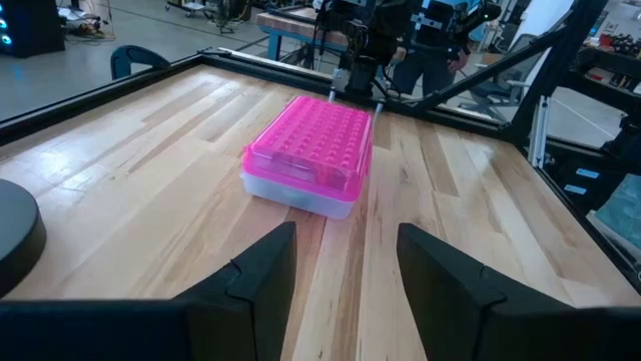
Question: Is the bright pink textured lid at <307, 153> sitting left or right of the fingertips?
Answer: left

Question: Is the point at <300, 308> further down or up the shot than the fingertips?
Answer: down

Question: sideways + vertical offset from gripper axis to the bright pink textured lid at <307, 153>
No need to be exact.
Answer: left 3cm, down 3cm

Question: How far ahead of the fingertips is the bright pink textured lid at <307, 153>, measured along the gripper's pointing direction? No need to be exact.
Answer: 23cm

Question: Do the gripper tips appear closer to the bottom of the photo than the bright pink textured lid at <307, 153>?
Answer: yes

